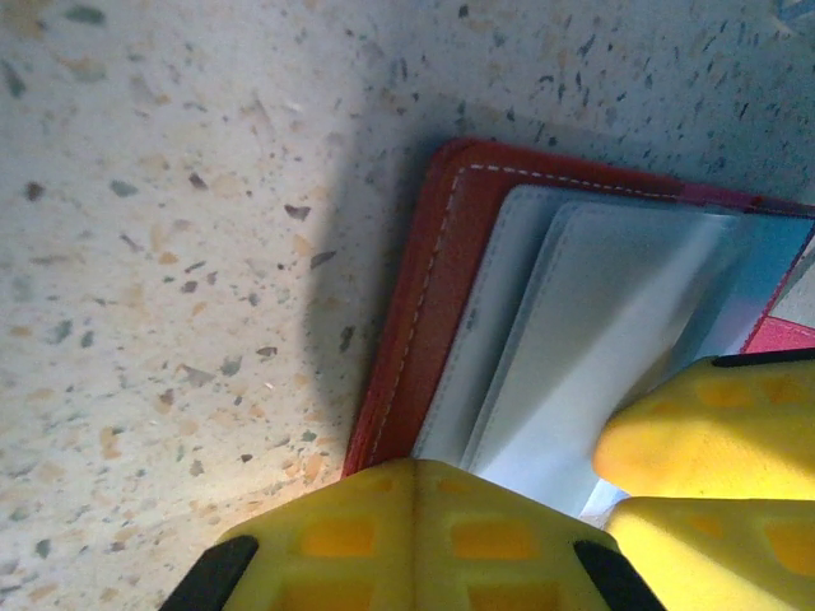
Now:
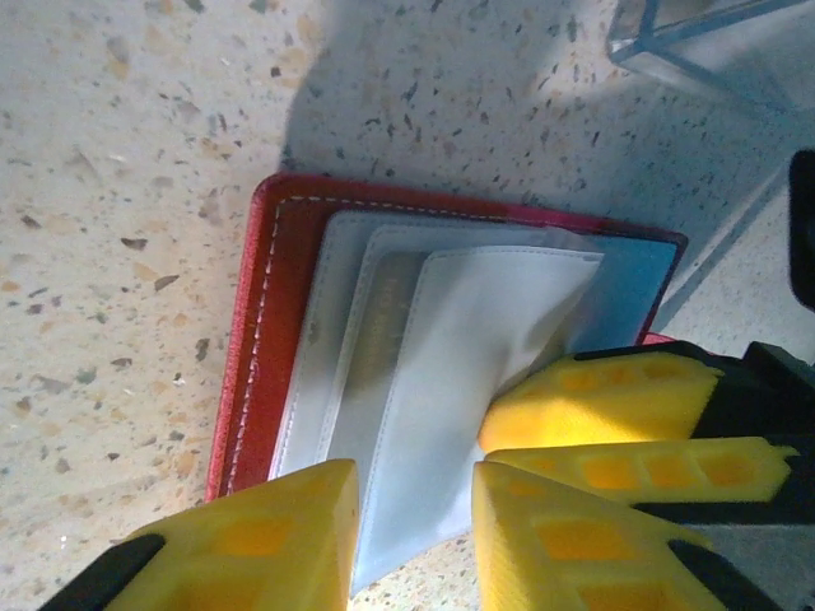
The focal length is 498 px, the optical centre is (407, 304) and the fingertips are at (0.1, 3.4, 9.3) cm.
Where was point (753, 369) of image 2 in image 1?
out of view
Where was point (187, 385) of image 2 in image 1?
[327, 379]
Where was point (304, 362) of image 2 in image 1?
[459, 353]
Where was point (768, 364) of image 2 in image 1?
out of view
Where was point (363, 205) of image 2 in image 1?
[540, 178]
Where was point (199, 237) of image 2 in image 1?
[362, 207]
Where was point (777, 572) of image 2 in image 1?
out of view
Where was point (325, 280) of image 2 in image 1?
[492, 262]
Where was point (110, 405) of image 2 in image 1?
[250, 400]
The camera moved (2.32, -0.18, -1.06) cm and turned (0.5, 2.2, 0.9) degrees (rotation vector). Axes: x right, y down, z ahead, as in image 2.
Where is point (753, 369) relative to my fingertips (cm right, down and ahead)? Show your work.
In image 1: out of view, so can't triangulate
Estimated depth ≈ 14.6 cm
Right of the camera ≈ 10.3 cm
Down from the camera ≈ 1.9 cm
From the fingertips = (right, down, depth) - fingertips = (10.3, 1.9, 14.6) - (0.1, 3.4, 9.3) = (10.2, -1.5, 5.3) cm
If I closed now, would that point be between the fingertips? no
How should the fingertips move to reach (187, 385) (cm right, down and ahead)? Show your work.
In image 1: (327, 379)
Lens distortion: small
With the camera's turn undone = (327, 379) rotated by (-0.5, -2.2, -0.9) degrees = (308, 385)
Parallax in x = 308 - 187 = 121 px
Pixels from centre = 308 - 407 = -99 px
Depth = (focal length * move right - pixels from centre * move ahead) / parallax = (498 * 2.32 - (-99) * (-1.06)) / 121 = (1155.36 - 104.94) / 121 = 1050.42 / 121 = 8.7 cm
Right of the camera = (x - centre x) * depth / focal length = (187 - 407) * 8.7 / 498 = -3.8 cm
Down from the camera = (y - centre y) * depth / focal length = (385 - 304) * 8.7 / 498 = 1.4 cm
From the fingertips = (right, down, depth) - fingertips = (-3.8, 1.4, 8.7) - (0.1, 3.4, 9.3) = (-3.9, -2.0, -0.6) cm
If I closed now, would that point be between the fingertips? no
